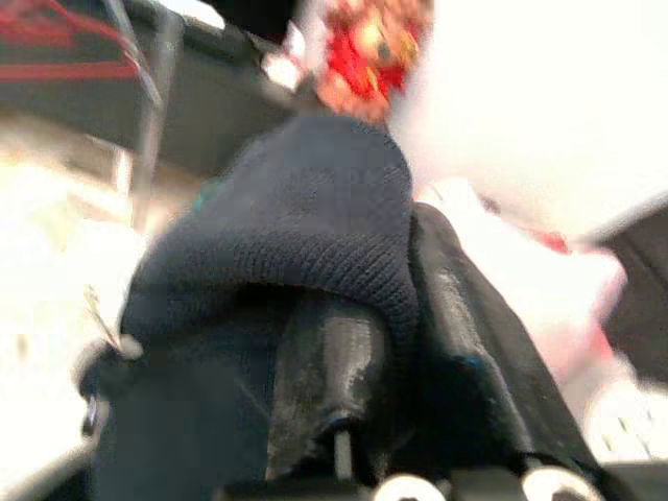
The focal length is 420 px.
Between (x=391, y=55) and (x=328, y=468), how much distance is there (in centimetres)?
115.1

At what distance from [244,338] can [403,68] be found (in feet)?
3.786

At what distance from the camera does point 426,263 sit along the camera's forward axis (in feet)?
0.210

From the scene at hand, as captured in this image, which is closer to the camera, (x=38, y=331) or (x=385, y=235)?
(x=385, y=235)

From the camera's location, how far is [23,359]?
2.919 feet

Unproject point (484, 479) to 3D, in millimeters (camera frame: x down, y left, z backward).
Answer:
(36, -23, -65)

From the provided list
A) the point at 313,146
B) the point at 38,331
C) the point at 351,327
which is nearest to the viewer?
the point at 351,327

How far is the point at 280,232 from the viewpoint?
0.065 metres

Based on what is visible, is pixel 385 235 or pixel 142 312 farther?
pixel 142 312

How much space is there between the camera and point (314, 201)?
70 mm

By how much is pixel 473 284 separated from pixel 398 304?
1.1cm

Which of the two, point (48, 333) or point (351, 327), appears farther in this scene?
point (48, 333)

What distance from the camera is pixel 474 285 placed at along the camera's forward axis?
0.198 feet

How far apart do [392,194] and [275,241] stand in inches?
0.89

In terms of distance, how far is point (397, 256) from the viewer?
0.202ft

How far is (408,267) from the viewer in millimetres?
63

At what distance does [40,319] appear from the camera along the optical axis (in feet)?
3.142

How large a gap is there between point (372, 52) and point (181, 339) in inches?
44.37

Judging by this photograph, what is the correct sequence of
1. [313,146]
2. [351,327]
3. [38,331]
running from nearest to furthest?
[351,327], [313,146], [38,331]

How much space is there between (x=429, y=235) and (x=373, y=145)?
0.029 meters

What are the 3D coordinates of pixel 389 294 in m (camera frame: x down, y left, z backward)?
(0.007, -0.008, -0.060)

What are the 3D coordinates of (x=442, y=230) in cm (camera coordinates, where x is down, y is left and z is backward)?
(-0.3, -1.9, -7.4)

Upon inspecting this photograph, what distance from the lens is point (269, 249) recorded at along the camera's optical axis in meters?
0.065
